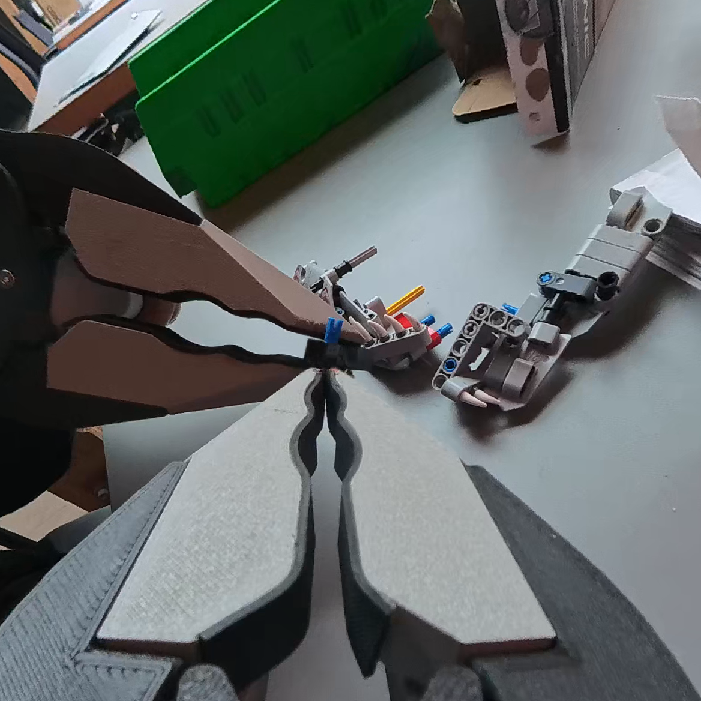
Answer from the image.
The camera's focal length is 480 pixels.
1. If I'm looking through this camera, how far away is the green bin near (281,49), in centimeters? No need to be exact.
42cm, roughly.
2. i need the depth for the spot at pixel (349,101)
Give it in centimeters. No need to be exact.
Depth: 47cm.
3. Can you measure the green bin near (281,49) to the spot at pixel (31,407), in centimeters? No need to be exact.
Close to 37cm.
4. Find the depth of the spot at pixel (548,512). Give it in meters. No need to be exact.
It's 0.17m away.
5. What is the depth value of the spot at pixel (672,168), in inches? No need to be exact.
Around 9in.
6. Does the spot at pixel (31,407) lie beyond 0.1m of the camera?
yes
